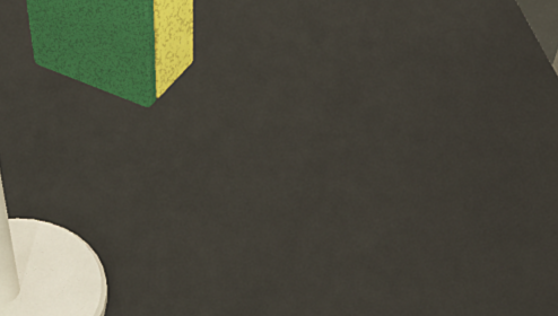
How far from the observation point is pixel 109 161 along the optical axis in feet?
2.513

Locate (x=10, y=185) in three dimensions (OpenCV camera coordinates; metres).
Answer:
(-0.196, 0.020, 0.742)

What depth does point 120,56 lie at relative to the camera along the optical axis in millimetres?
408

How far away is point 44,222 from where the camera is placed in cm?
70.0

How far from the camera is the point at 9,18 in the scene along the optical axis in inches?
34.80

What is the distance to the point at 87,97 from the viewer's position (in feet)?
2.679

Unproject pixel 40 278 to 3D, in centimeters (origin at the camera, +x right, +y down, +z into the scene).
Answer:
(-15.7, 7.9, 66.5)

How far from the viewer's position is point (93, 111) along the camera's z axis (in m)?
0.805

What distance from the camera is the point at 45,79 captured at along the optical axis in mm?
829

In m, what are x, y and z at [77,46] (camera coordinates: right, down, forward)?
(-0.083, -0.046, 0.416)

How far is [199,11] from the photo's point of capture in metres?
0.910

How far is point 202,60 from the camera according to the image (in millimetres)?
861
